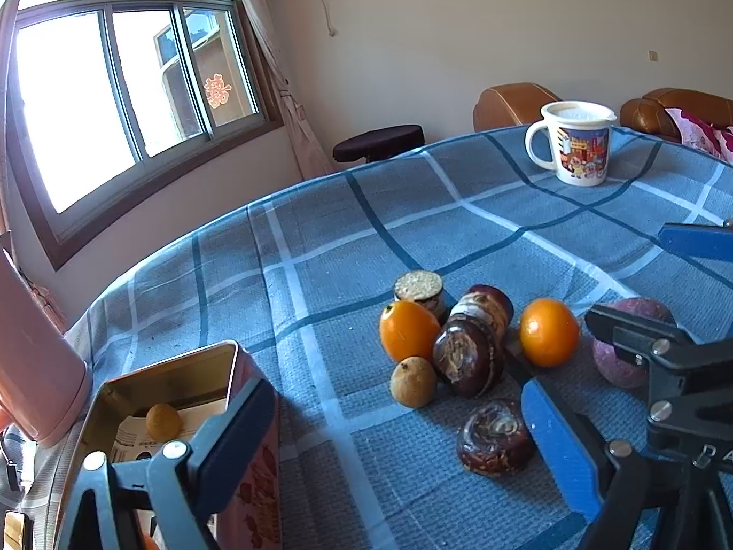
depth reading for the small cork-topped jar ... 20.9 centimetres
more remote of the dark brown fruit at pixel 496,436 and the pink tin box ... the pink tin box
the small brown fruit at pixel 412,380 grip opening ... 2.5 centimetres
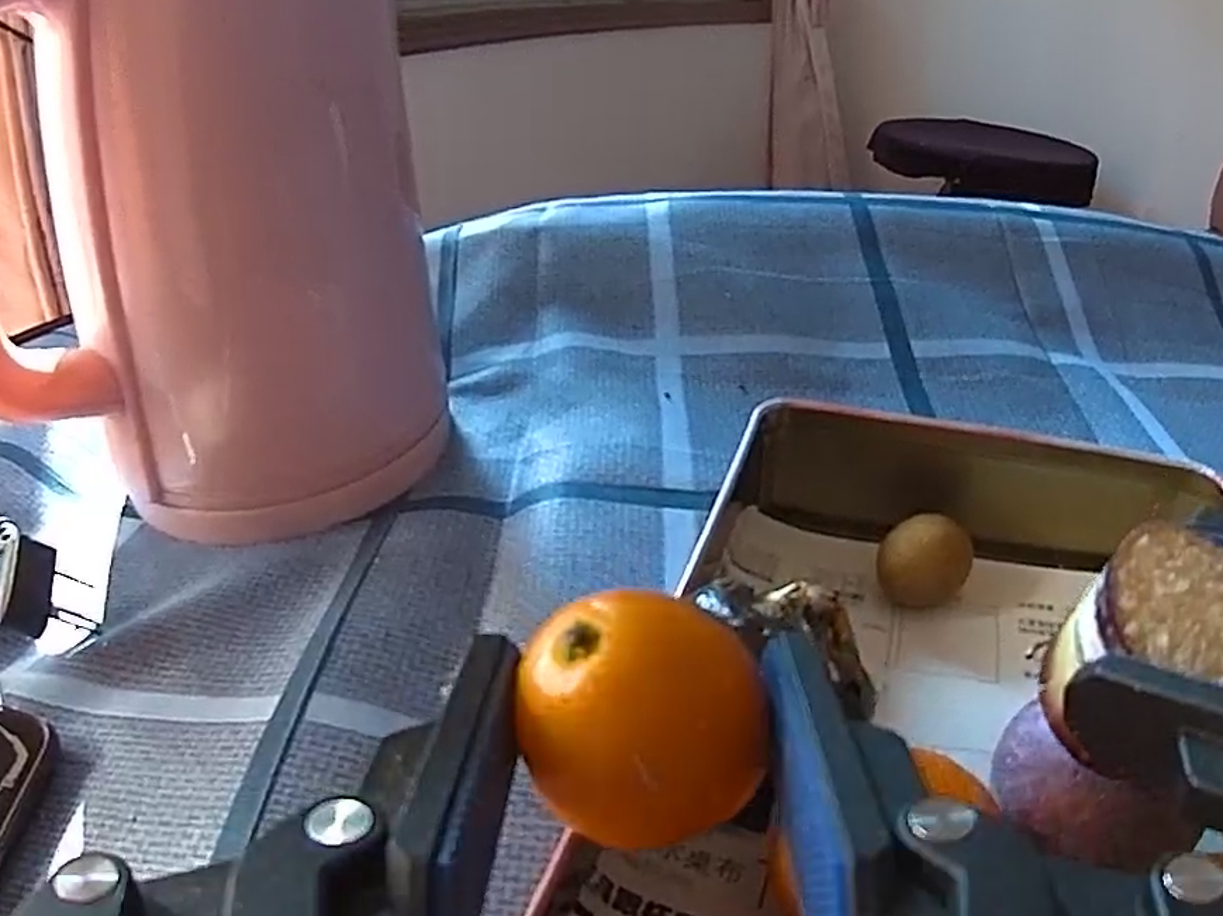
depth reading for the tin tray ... 24.5 centimetres
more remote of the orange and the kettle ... the kettle
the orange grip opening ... 3.1 centimetres
